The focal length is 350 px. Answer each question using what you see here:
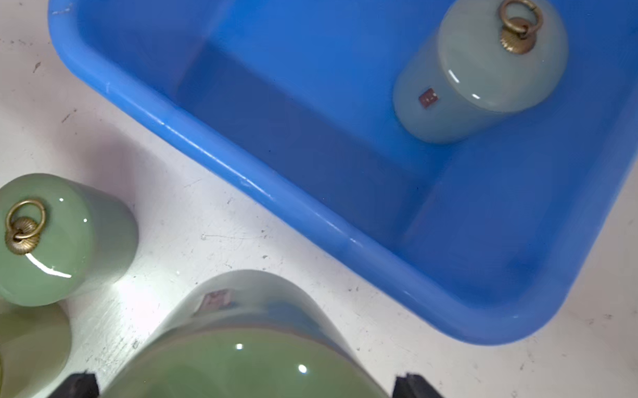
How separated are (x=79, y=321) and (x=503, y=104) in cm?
35.0

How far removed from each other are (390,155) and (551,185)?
0.400 feet

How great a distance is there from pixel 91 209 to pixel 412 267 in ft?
0.649

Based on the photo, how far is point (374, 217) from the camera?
0.313 metres

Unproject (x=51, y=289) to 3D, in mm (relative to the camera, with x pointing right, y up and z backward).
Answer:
(-162, -51, -186)

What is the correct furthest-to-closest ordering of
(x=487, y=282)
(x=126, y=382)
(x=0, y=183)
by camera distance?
(x=0, y=183)
(x=487, y=282)
(x=126, y=382)

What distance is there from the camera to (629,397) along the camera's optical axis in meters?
0.333

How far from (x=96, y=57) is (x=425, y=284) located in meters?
0.203

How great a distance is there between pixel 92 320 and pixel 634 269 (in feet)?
1.491

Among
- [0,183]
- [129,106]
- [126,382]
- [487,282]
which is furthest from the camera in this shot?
[0,183]

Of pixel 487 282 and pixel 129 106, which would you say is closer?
pixel 129 106

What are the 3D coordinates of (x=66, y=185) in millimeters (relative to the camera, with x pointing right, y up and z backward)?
(-162, 8, -198)

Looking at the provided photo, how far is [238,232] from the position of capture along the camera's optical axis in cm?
29.3

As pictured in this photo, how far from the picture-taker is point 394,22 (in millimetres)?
335

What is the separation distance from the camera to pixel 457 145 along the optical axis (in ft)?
1.081

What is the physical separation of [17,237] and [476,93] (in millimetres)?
293

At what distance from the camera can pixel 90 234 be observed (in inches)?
7.86

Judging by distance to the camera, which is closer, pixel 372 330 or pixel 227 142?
pixel 227 142

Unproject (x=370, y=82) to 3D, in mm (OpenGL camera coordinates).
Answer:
(43, 98, -326)

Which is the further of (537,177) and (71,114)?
(71,114)

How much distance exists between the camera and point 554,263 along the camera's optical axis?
0.202 metres

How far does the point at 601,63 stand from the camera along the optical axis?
0.248m

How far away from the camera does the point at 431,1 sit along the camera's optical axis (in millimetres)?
343
